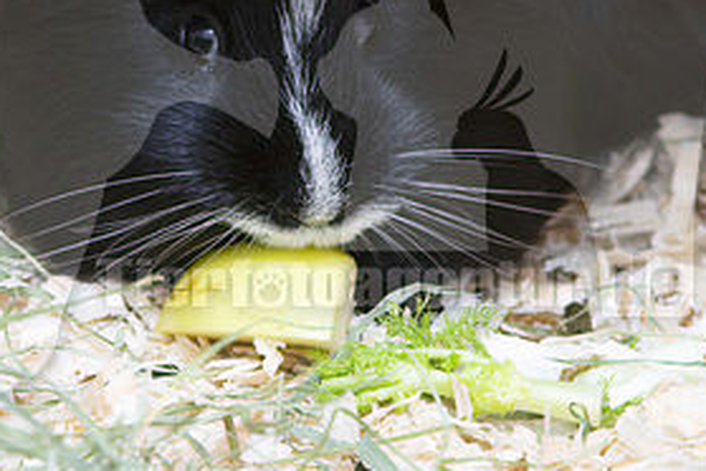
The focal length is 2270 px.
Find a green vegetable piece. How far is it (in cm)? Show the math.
Position in the image: (449, 370)
Opposite edges: (322, 363), (603, 398)
Apparent span = sqrt((603 - 322)^2 + (398 - 363)^2) = 283 px
Physical span ≈ 5.4 cm
Distance = focal length * physical span / apparent span = 2270 * 5.4 / 283 = 43.3 cm
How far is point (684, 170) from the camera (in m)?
0.506
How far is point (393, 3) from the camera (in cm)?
45.2
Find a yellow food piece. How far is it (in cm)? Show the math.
Position in the image: (264, 297)
Opposite edges: (163, 307), (353, 292)
Apparent span = sqrt((353 - 163)^2 + (307 - 292)^2) = 191 px
Physical span ≈ 3.8 cm
Distance = focal length * physical span / apparent span = 2270 * 3.8 / 191 = 45.2 cm
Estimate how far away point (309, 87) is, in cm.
43.8
